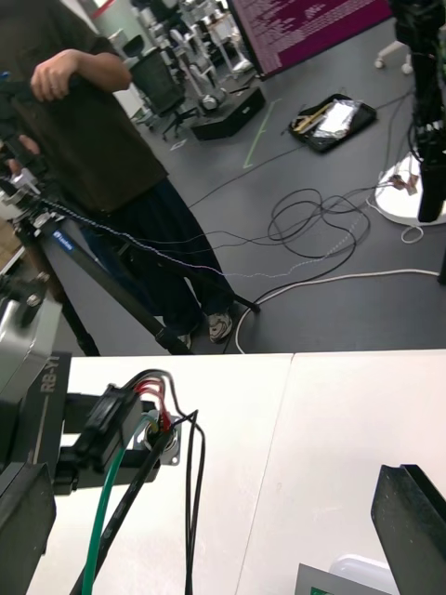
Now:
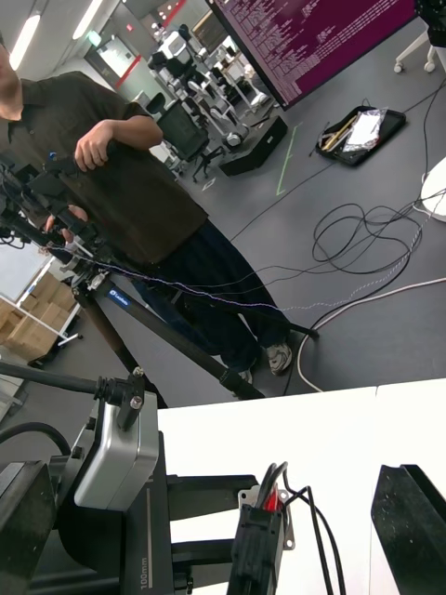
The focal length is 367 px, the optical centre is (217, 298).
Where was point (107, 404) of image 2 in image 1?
[9, 302]
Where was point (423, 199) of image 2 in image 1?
[376, 195]
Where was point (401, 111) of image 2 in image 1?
[374, 107]
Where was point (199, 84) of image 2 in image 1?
[182, 34]
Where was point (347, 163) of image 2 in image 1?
[316, 148]
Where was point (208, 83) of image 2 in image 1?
[192, 36]
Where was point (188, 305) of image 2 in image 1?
[134, 259]
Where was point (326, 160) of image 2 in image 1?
[296, 142]
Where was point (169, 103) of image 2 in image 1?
[148, 49]
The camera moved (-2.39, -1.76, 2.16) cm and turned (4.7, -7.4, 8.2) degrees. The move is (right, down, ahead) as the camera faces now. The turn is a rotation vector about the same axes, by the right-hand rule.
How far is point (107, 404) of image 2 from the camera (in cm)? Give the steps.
Match in image 1: (9, 302)
Lens distortion: small
With the camera's turn undone = (9, 302) rotated by (-4.7, 7.4, -8.2) degrees = (71, 356)
Disparity in y = 356 - 404 = -48 px
Pixels from centre = 356 - 298 = 58 px
Depth = (focal length · move down - pixels from centre · move ahead) / disparity = (367 · (-1.76) - 58 · 2.16) / (-48) = (-645.92 - 125.28) / (-48) = -771.2 / (-48) = 16.1 cm
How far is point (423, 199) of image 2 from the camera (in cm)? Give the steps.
Match in image 1: (376, 195)
Lens distortion: small
With the camera's turn undone = (376, 195) rotated by (-4.7, 7.4, -8.2) degrees = (416, 195)
Disparity in x = 416 - 423 = -7 px, too small to triangulate
Depth by eye ≈ 169.2 cm
